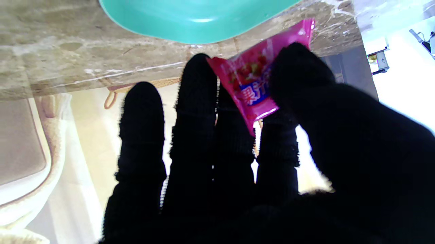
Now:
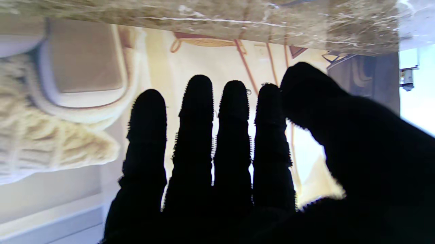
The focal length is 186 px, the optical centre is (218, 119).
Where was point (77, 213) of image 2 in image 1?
out of view
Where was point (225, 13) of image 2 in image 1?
[145, 63]
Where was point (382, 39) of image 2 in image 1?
[337, 42]
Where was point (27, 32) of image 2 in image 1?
out of view
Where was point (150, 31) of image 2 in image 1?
[76, 93]
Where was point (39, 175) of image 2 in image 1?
out of view
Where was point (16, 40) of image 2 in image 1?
out of view
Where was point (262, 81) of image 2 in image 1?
hidden
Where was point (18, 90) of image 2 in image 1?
out of view
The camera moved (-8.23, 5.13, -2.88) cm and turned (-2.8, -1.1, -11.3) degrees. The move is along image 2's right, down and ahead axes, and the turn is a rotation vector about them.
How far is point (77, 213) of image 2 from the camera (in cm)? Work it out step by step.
Match in image 1: out of view, so can't triangulate
Depth ≈ 23.8 cm
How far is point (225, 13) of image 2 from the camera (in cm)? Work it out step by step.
Match in image 1: (145, 63)
Lens distortion: small
With the camera's turn undone = (145, 63) rotated by (2.8, 1.1, 11.3) degrees = (161, 40)
Parallax in x = 161 - 225 = -64 px
Pixels from centre = 161 - 218 = -57 px
Depth = (focal length × move right - pixels from centre × move ahead) / parallax = (186 × (-8.23) - (-57) × (-2.88)) / (-64) = (-1530.78 - 164.16) / (-64) = -1694.94 / (-64) = 26.5 cm
